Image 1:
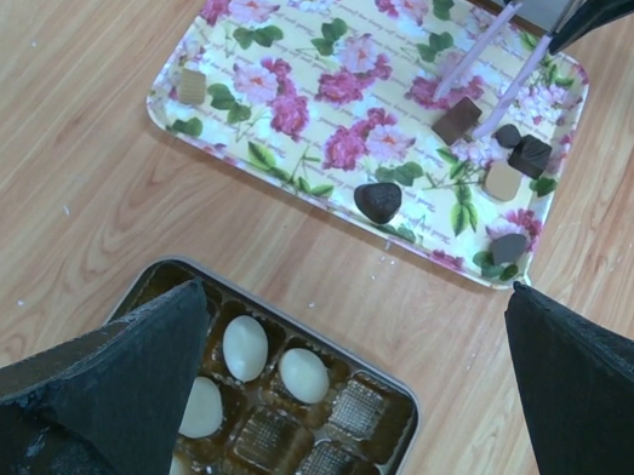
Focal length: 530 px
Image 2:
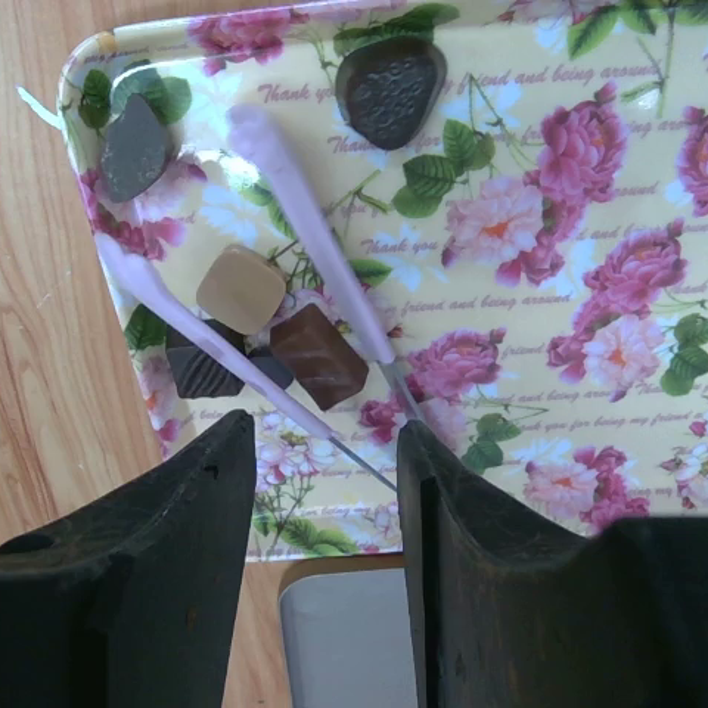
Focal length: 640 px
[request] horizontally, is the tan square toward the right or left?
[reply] left
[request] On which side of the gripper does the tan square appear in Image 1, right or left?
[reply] right
